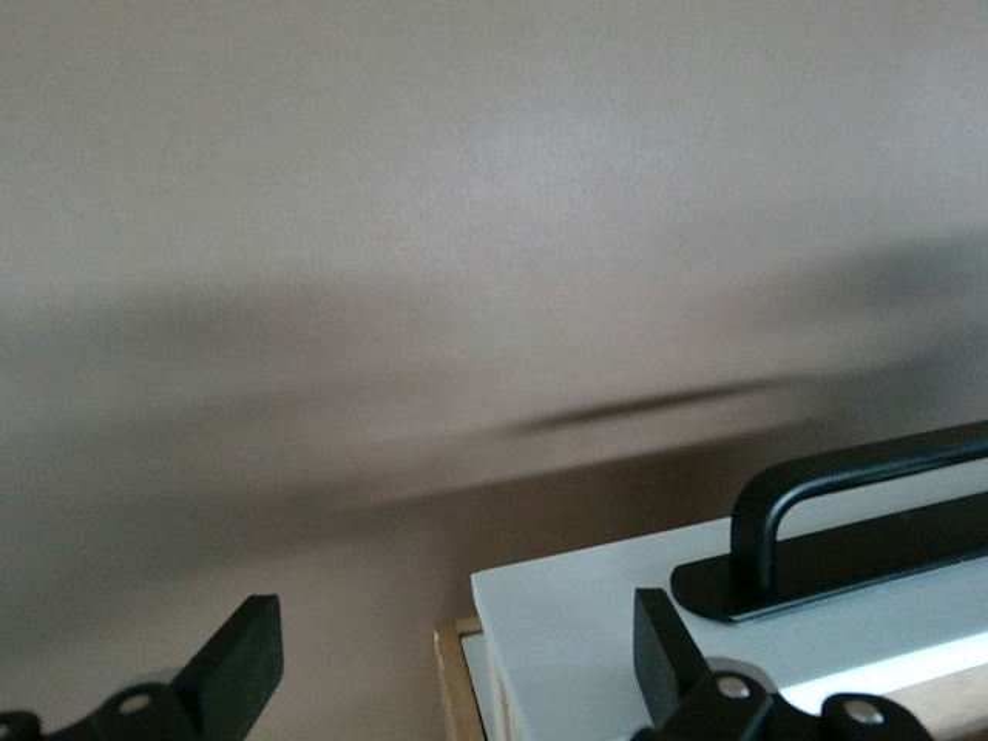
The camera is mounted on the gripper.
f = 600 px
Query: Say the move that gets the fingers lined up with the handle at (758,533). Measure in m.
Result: Right 0.087 m and up 0.015 m
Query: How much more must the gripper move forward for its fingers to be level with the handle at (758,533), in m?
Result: ~0.014 m
